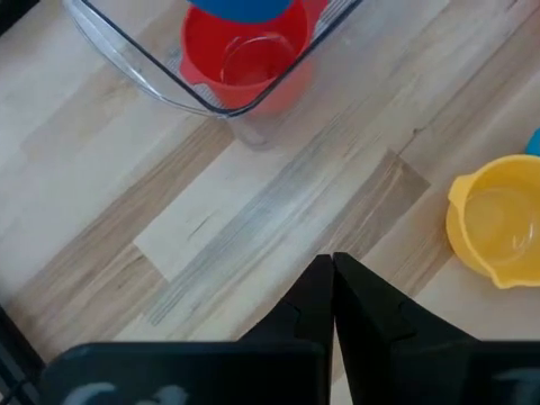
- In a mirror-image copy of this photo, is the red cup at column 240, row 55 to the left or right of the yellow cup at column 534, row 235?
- right
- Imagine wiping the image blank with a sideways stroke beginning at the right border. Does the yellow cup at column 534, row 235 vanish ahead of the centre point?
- yes
